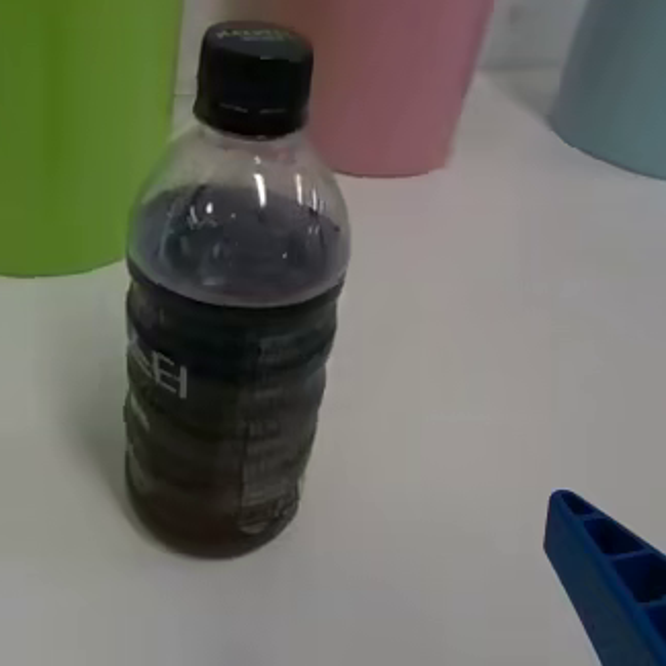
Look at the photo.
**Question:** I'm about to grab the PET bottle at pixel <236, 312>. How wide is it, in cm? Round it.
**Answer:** 6 centimetres.

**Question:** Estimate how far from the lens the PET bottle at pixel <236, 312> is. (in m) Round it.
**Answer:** 0.23 metres.

